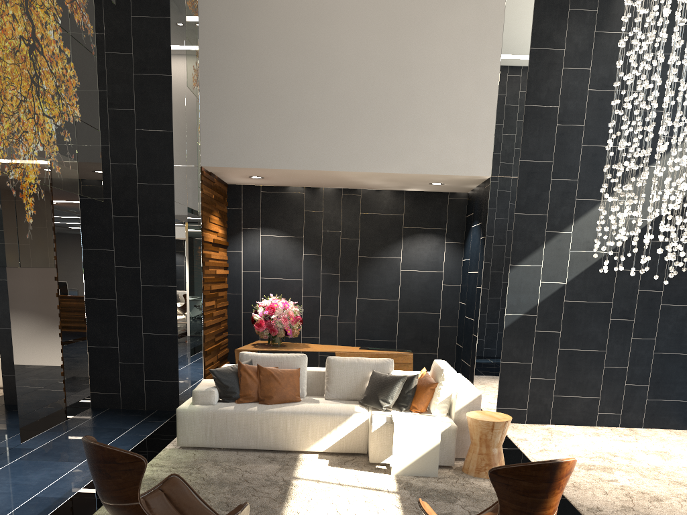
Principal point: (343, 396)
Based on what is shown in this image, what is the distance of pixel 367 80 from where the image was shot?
619 cm

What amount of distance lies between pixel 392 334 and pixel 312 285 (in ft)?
4.22

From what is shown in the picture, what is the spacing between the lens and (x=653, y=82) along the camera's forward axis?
6156 mm

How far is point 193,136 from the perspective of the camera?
6338 mm

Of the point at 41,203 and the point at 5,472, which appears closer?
the point at 41,203

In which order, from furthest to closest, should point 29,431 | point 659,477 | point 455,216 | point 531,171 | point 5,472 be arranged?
point 455,216 > point 531,171 > point 29,431 > point 659,477 > point 5,472

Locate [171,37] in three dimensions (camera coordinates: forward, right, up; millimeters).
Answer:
(6138, -1826, 3806)

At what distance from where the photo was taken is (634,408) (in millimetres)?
6892

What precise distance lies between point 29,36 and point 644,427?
7029mm

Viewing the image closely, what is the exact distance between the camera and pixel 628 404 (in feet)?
22.6

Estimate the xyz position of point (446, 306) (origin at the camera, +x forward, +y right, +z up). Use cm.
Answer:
(795, 142, 123)

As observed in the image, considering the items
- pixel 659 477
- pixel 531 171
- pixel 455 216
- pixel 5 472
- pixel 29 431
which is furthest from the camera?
pixel 455 216

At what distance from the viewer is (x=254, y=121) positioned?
20.7 feet

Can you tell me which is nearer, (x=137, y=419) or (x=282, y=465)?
(x=282, y=465)

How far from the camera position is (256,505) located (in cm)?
425

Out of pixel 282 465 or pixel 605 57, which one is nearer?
pixel 282 465

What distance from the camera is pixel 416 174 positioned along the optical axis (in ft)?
21.1

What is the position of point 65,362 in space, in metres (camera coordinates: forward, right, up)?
(6.88, -3.31, 0.40)

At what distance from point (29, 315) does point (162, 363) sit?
165 inches

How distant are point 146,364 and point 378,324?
3.11 metres

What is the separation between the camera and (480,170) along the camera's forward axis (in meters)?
6.37

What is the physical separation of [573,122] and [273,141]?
128 inches

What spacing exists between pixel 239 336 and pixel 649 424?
538 centimetres
